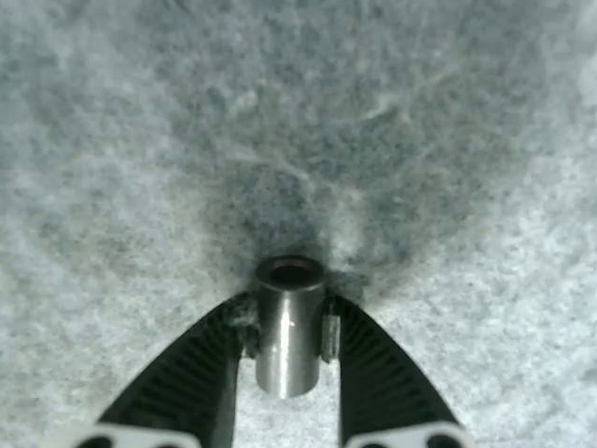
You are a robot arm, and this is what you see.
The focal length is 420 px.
From this vantage point, how far off is the point at column 351, row 350?
0.105 meters
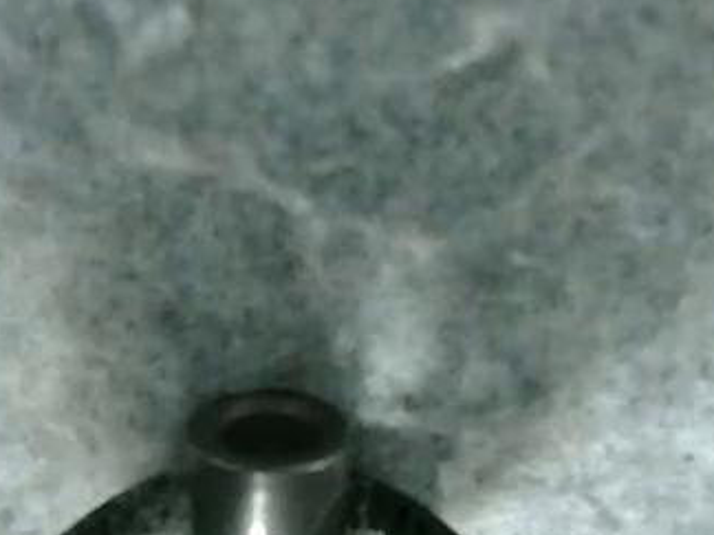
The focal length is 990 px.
From this vantage point, how far off is the point at column 31, row 245?
0.126 meters
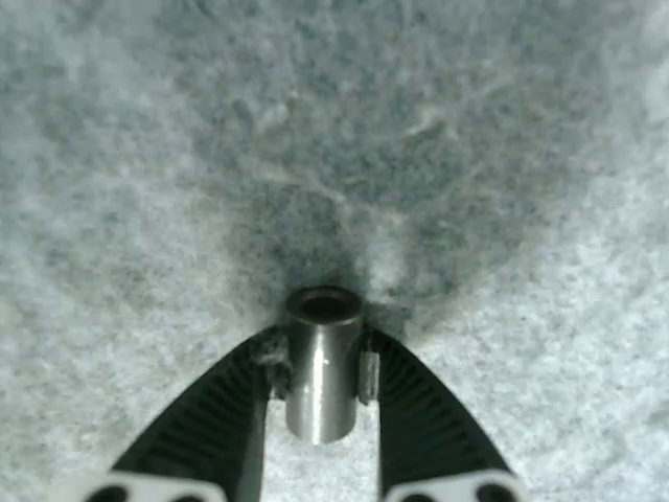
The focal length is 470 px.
From this vantage point, how far off is the steel sleeve at column 322, row 397?
0.114 meters
